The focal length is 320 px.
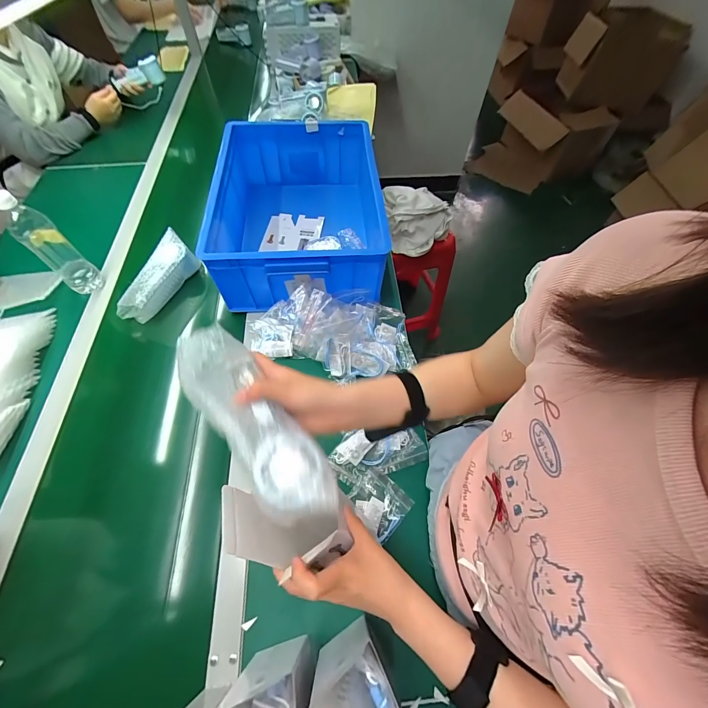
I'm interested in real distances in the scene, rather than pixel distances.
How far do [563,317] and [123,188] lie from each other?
1.32 m

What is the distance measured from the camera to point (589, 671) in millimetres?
169

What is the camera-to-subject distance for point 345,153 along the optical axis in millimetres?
835

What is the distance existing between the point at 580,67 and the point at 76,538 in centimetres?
287.4

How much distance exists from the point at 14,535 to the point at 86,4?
2.15 m

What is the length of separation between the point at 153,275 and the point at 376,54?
1202 millimetres

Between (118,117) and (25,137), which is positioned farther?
(118,117)

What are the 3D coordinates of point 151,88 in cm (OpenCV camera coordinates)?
(-64.5, -84.9, 103.0)

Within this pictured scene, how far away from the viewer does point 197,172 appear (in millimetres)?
1254

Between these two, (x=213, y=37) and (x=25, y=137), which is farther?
(x=213, y=37)

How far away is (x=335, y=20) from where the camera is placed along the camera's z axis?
1.06m

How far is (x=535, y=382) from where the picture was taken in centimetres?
23.8

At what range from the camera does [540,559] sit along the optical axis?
20.6 centimetres

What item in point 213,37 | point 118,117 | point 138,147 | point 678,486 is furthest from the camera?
point 213,37

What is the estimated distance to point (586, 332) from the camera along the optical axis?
18.2 cm

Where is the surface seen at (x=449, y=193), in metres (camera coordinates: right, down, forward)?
(0.596, -0.995, 2.004)

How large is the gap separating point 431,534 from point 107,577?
0.68 m

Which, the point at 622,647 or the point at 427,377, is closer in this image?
the point at 622,647

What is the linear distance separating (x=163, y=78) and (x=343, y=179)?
723mm

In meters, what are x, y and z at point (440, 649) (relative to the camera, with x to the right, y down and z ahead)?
(0.077, 0.264, 0.288)

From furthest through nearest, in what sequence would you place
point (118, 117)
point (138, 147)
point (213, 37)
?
point (213, 37) > point (138, 147) > point (118, 117)

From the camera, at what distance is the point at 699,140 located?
131.3 cm

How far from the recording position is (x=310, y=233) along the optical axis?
2.664ft
